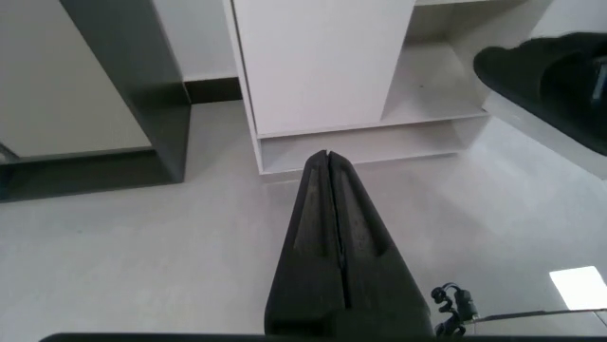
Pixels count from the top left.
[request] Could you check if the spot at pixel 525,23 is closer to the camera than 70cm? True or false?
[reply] True
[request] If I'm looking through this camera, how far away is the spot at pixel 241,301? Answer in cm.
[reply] 55.7
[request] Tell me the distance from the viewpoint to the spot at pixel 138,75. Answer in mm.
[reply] 516
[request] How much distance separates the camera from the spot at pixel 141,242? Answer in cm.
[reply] 61.7
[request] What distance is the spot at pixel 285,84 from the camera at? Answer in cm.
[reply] 49.3
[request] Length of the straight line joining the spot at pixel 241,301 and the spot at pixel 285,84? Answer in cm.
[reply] 38.2
